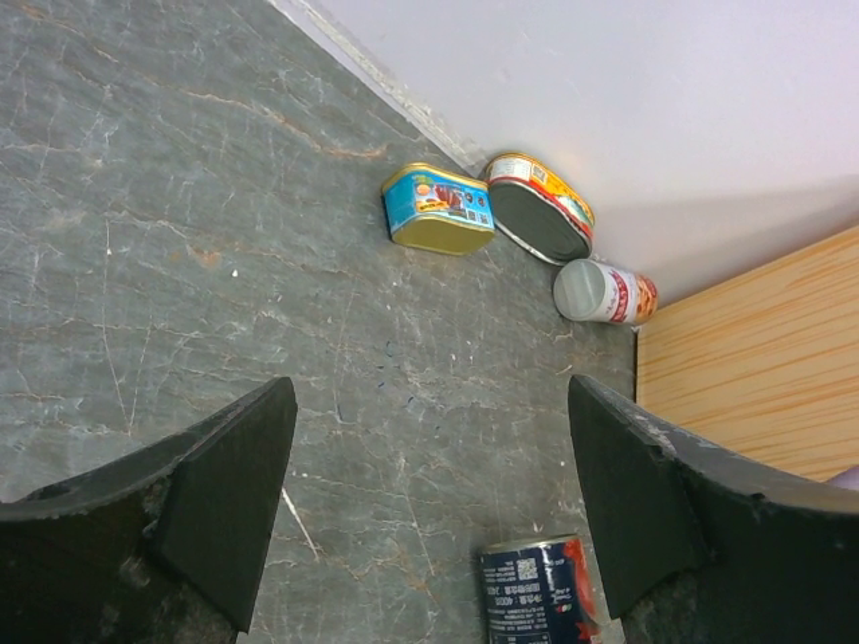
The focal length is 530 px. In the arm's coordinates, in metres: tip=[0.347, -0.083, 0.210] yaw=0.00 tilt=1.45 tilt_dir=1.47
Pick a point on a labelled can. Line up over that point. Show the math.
Labelled can: pixel (538, 591)
Where the gripper would land: (196, 501)
Error right in the picture ≈ 0.208 m
Error up in the picture ≈ -0.039 m
Picture right, in the arm's axes = (cos(yaw), sin(yaw)) = (cos(0.00), sin(0.00)) = (1.000, 0.000)
Picture up, in the arm's axes = (-sin(yaw), cos(yaw)) = (0.000, 1.000)
Move = error right × picture right + error up × picture up = 0.208 × (1.000, 0.000) + (-0.039) × (0.000, 1.000) = (0.208, -0.039) m
Target = tip + move = (0.347, -0.083) + (0.208, -0.039) = (0.555, -0.122) m
Length of the move = √(0.208² + (-0.039)²) = 0.212 m
Already lined up (within 0.02 m)? 0.212 ≥ 0.02, so no
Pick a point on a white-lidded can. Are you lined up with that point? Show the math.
White-lidded can: pixel (595, 291)
Where the gripper would land: (196, 501)
Error right in the picture ≈ 0.333 m
Error up in the picture ≈ 0.244 m
Picture right, in the arm's axes = (cos(yaw), sin(yaw)) = (cos(0.00), sin(0.00)) = (1.000, 0.000)
Picture up, in the arm's axes = (-sin(yaw), cos(yaw)) = (0.000, 1.000)
Move = error right × picture right + error up × picture up = 0.333 × (1.000, 0.000) + 0.244 × (0.000, 1.000) = (0.333, 0.244) m
Target = tip + move = (0.347, -0.083) + (0.333, 0.244) = (0.680, 0.161) m
Length of the move = √(0.333² + 0.244²) = 0.413 m
Lined up (within 0.02 m)? 0.413 ≥ 0.02, so no
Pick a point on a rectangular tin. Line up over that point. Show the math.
Rectangular tin: pixel (439, 211)
Where the gripper would land: (196, 501)
Error right in the picture ≈ 0.122 m
Error up in the picture ≈ 0.235 m
Picture right, in the arm's axes = (cos(yaw), sin(yaw)) = (cos(0.00), sin(0.00)) = (1.000, 0.000)
Picture up, in the arm's axes = (-sin(yaw), cos(yaw)) = (0.000, 1.000)
Move = error right × picture right + error up × picture up = 0.122 × (1.000, 0.000) + 0.235 × (0.000, 1.000) = (0.122, 0.235) m
Target = tip + move = (0.347, -0.083) + (0.122, 0.235) = (0.469, 0.152) m
Length of the move = √(0.122² + 0.235²) = 0.265 m
Already lined up (within 0.02 m)? 0.265 ≥ 0.02, so no
